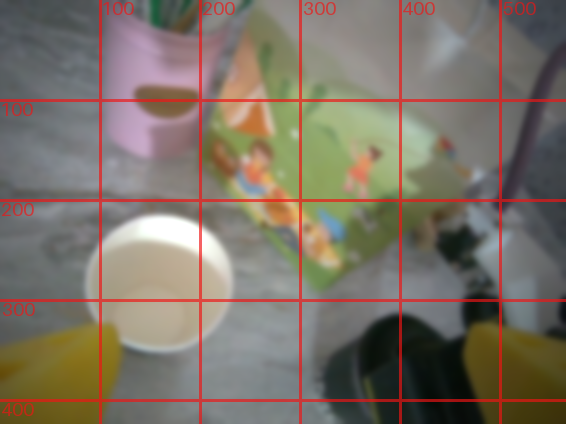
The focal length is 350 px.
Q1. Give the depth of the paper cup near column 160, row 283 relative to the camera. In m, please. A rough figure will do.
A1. 0.31 m

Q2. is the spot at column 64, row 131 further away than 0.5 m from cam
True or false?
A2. False

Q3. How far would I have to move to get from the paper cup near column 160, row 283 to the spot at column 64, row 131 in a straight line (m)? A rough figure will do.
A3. 0.20 m

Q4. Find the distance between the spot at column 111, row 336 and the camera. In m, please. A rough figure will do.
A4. 0.09 m

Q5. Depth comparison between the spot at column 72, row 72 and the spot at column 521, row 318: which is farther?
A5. The spot at column 72, row 72

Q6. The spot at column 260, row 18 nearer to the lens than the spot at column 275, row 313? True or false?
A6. True

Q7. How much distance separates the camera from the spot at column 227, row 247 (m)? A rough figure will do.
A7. 0.37 m

